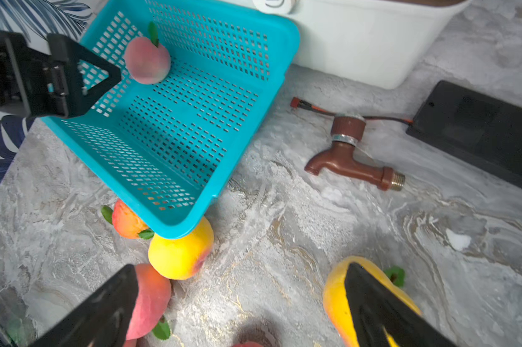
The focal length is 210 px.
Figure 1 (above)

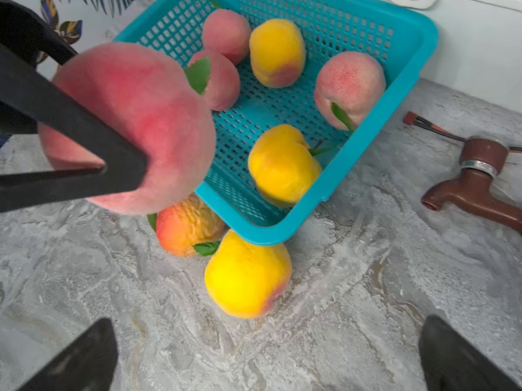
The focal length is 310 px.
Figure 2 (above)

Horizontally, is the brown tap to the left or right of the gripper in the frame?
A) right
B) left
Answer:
A) right
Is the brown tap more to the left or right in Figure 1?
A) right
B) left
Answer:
A) right
